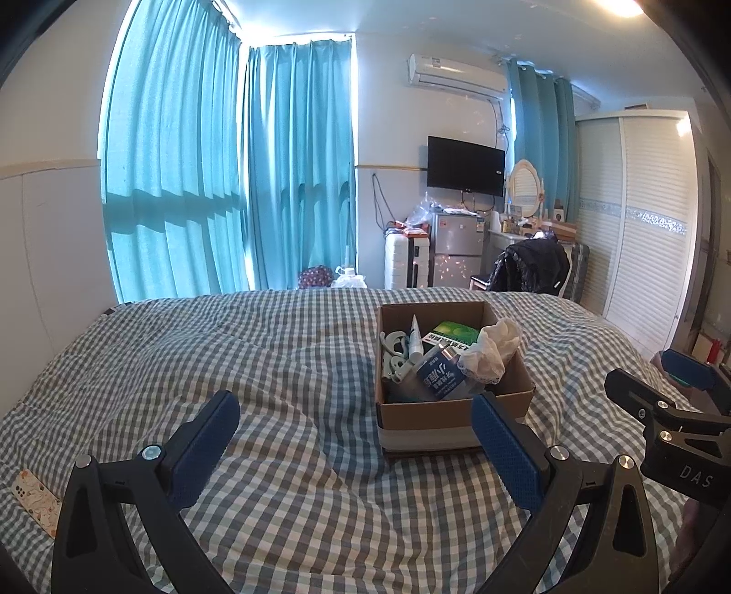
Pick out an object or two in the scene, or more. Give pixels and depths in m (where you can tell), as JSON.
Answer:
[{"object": "white lacy cloth", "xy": [491, 350], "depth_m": 0.315}, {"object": "blue-labelled bottle", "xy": [441, 375], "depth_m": 0.338}, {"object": "patterned phone case", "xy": [37, 503]}, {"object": "green box", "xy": [455, 332], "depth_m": 0.423}, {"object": "brown cardboard box", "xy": [425, 414], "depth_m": 0.283}, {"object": "white tube", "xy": [416, 341], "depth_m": 0.394}]

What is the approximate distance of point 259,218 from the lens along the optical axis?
7.209ft

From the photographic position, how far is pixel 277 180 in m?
2.103

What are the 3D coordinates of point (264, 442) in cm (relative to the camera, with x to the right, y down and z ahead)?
(-10.5, 15.0, 29.1)

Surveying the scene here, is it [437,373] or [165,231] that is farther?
[165,231]

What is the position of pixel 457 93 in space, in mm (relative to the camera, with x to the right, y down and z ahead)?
(884, -1899, 1762)

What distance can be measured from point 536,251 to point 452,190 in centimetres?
115.1

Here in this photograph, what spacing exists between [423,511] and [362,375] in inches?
9.83

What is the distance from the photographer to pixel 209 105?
1.186 meters

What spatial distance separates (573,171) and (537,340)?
107.31 inches

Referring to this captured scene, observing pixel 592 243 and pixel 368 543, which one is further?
pixel 592 243

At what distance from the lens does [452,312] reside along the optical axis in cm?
45.8

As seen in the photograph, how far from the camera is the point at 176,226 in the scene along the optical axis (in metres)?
1.120

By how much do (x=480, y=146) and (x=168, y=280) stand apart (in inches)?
96.18

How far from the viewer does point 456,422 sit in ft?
0.931

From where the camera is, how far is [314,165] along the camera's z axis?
83.32 inches

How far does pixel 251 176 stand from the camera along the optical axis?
2016 mm

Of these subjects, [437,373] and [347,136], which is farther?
[347,136]
